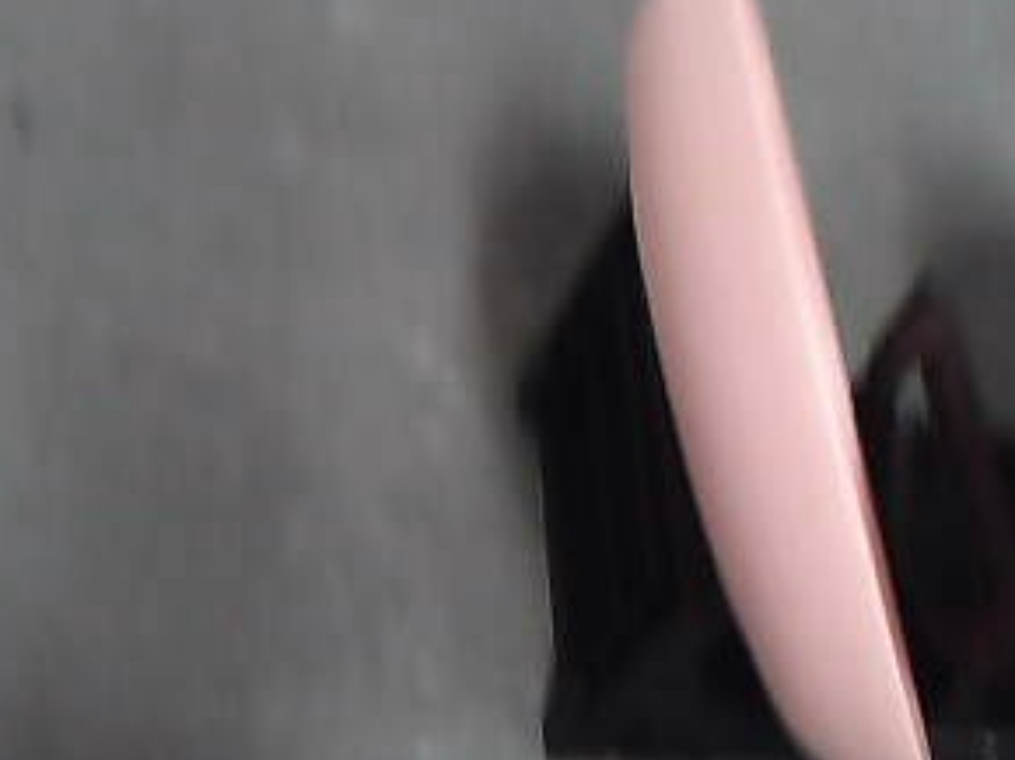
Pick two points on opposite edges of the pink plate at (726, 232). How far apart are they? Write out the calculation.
Physical span ≈ 3.4 cm
Edges: (669, 396), (843, 354)
Span in the image = √((843 - 669)² + (396 - 354)²) = 179 px
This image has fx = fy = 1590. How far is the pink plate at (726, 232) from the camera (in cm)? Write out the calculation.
Depth = focal length × physical span / span in the image = 1590 × 3.4 / 179 = 30.2 cm
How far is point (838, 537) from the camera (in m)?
0.278
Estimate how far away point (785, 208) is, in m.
0.278
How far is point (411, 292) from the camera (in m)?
0.456
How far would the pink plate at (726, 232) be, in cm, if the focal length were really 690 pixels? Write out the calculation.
Depth = focal length × physical span / span in the image = 690 × 3.4 / 179 = 13.1 cm
